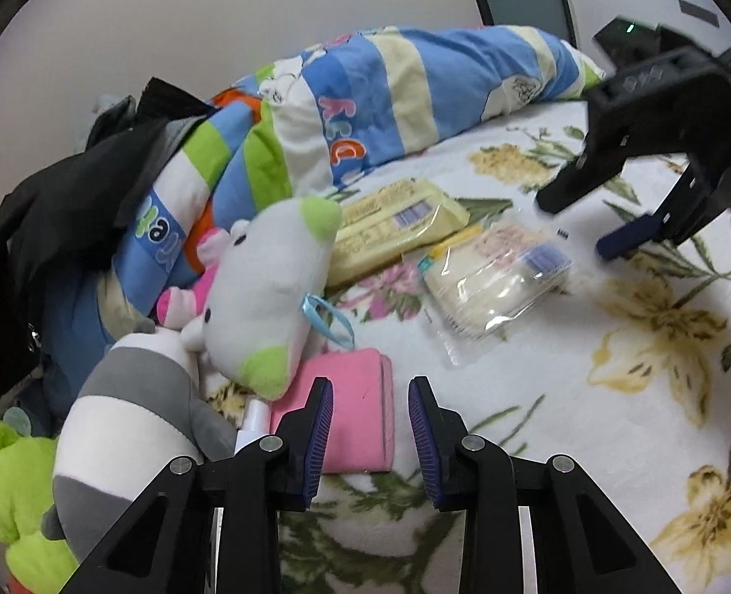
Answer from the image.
How far does the camera sit from point (544, 263)?
Approx. 17.3 cm
How far does the camera sit from point (613, 310)?
Approx. 14.8 cm
How far does the camera sit from point (208, 368)?
Approx. 24.7 cm
How far does the camera sit from point (573, 282)?
Approx. 17.3 cm
How far does the camera sit from point (146, 312)?
Approx. 29.4 cm
